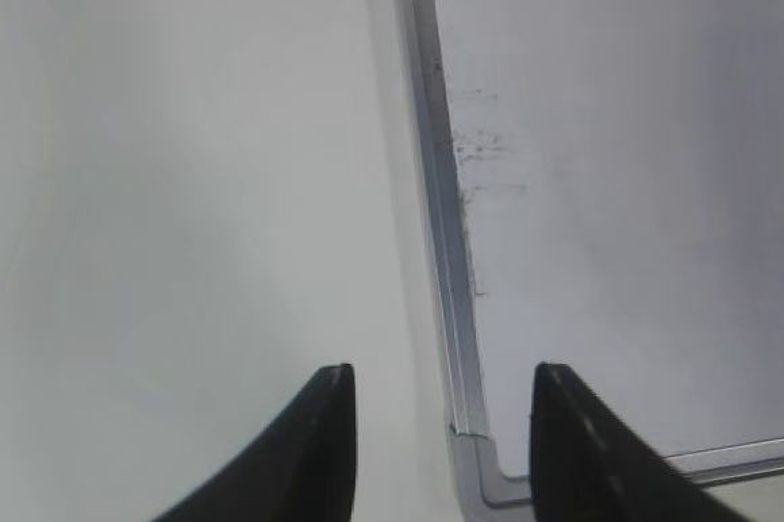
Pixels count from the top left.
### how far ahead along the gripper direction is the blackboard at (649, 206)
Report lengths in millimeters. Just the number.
222

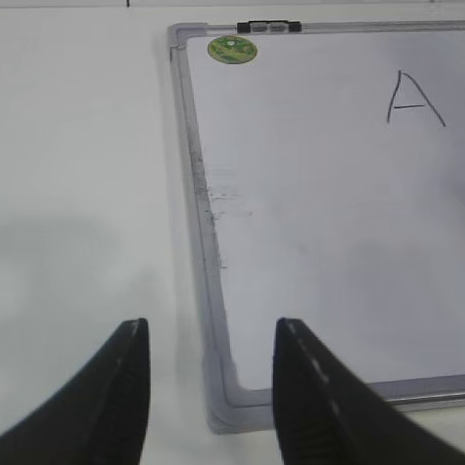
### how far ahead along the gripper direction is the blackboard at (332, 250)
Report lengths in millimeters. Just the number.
246

